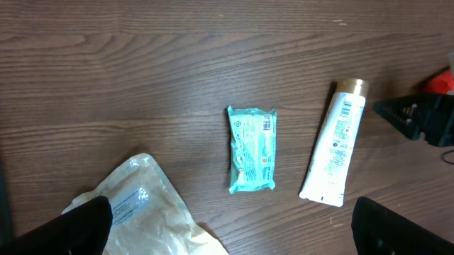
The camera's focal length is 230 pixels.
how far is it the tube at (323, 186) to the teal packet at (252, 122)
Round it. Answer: 16 centimetres.
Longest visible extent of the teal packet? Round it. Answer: 13 centimetres.
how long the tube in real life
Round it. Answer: 21 centimetres.
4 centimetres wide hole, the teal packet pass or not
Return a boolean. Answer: False
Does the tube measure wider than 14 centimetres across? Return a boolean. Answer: False
